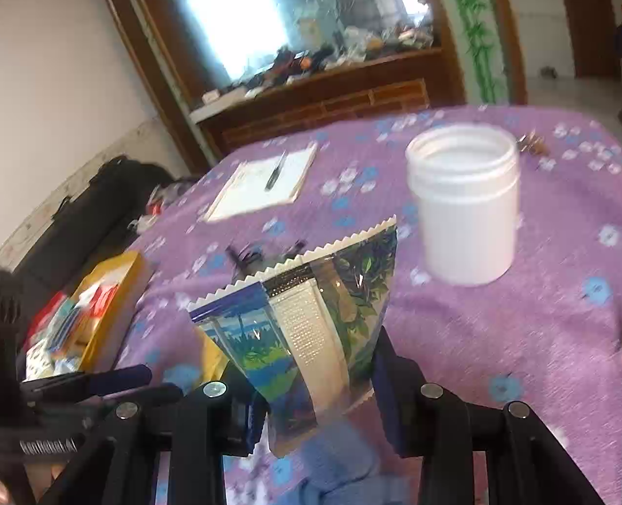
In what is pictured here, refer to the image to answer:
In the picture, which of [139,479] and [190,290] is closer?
[139,479]

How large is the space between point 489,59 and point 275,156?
99.7cm

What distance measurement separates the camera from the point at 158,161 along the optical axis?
168.3 cm

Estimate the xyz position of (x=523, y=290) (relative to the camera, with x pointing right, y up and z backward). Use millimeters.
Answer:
(168, -30, -192)

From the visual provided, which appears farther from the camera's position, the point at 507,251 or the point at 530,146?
the point at 530,146

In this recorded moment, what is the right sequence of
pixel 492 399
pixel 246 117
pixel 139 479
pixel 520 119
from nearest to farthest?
1. pixel 139 479
2. pixel 492 399
3. pixel 520 119
4. pixel 246 117

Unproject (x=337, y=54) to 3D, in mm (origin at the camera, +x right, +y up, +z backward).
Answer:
(104, 818, -1038)

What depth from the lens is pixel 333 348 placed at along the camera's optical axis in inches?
3.54

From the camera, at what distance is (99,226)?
116.1 centimetres

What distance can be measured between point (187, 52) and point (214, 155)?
0.626 metres

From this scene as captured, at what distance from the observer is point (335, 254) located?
85mm

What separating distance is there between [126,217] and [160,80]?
33.17 inches

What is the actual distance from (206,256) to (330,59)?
1.032m

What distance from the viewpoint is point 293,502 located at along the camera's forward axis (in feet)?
0.366

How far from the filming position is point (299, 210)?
0.410 metres

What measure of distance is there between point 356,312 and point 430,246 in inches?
6.05

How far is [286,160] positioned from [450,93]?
77.4 centimetres

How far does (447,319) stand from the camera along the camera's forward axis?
20.0cm

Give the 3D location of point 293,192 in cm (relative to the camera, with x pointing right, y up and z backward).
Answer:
(-2.6, 9.0, -44.3)

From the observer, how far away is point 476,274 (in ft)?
0.689

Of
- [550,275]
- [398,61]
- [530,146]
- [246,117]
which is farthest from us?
[246,117]

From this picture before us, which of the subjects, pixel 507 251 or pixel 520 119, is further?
pixel 520 119

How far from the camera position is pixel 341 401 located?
10.3 cm
